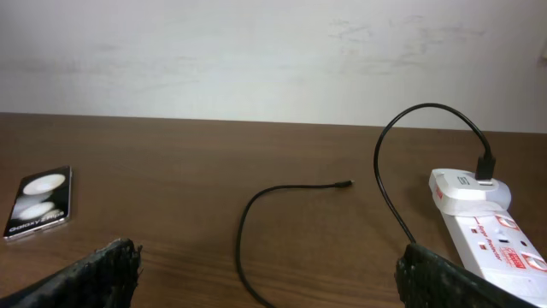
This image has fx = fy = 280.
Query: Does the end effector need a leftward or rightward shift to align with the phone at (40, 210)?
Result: left
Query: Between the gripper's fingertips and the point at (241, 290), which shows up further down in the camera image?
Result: the point at (241, 290)
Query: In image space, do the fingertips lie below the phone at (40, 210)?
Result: yep
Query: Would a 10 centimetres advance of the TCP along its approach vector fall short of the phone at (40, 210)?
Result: yep
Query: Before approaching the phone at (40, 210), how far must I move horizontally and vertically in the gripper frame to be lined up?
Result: 32.6 centimetres left / 16.3 centimetres down
